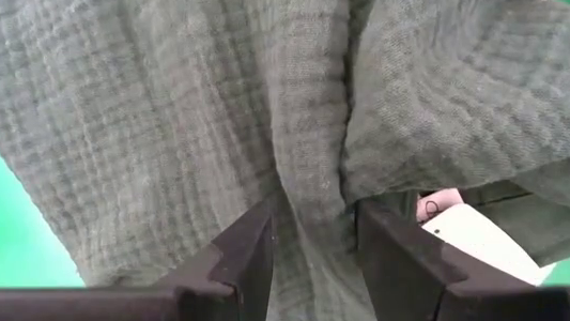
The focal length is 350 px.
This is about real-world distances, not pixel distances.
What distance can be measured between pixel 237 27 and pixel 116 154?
2.57 inches

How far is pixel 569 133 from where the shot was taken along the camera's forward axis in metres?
0.095

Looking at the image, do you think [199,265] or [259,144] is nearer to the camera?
[199,265]

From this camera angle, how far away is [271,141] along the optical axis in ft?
0.404

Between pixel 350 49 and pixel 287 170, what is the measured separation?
0.042 m

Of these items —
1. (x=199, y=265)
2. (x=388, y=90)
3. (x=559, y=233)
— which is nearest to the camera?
(x=199, y=265)

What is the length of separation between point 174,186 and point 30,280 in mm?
235

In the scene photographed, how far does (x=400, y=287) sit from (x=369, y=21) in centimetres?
7.3

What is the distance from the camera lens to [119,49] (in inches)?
4.86

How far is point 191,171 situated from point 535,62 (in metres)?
0.114

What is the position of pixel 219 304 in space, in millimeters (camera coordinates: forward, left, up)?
(53, 10, -22)

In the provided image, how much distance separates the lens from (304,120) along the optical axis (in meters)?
0.104

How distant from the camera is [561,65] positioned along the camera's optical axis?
0.317 ft

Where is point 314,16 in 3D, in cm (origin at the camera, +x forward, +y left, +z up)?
(10.0, -0.9, 4.1)

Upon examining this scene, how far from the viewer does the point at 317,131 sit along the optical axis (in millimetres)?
104

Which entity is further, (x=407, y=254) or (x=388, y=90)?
(x=388, y=90)

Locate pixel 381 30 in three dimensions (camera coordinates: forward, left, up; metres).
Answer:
(0.098, -0.027, 0.037)

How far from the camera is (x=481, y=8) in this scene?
10.5 centimetres

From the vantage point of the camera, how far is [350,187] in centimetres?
10.6

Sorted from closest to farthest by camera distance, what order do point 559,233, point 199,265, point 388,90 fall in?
point 199,265, point 388,90, point 559,233

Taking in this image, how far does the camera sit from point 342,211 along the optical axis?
107 millimetres

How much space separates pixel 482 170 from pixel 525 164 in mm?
12

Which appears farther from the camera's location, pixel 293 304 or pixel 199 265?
pixel 293 304
